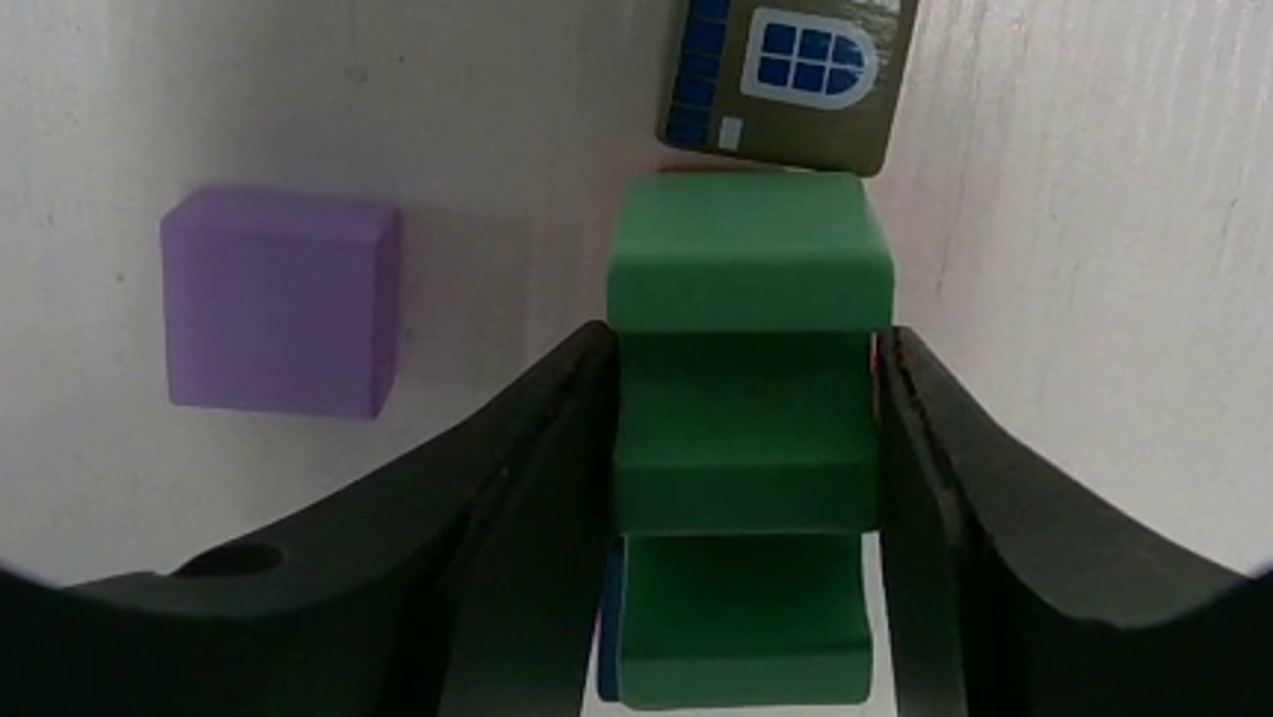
Working left-to-right across the frame, which of the olive block @ 791,60 and the purple block @ 282,300 gets handled last, the purple block @ 282,300 or the olive block @ 791,60?

the olive block

A tight bounding box around the purple block @ 282,300 must grow to also include the green block @ 747,445. Which side edge has to be pushed outward, the right or left one?

right

